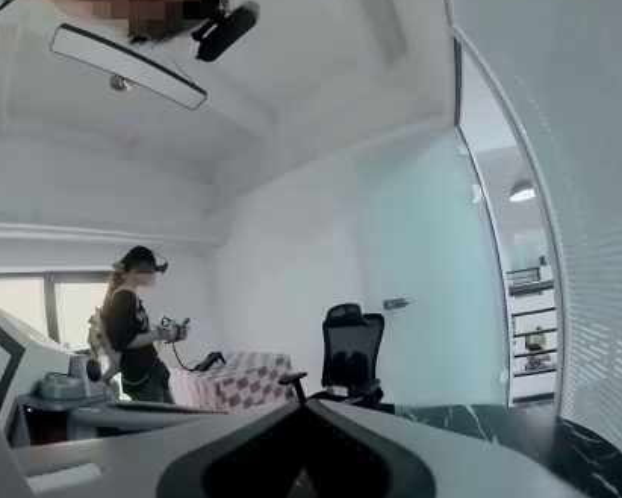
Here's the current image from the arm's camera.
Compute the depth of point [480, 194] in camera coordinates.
154.7 cm.
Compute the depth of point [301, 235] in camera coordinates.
230.6 cm.
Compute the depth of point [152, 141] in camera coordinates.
249.7 cm.
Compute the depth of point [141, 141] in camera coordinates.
243.0 cm.
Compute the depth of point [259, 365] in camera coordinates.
139.7 cm.
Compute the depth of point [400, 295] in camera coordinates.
174.0 cm.
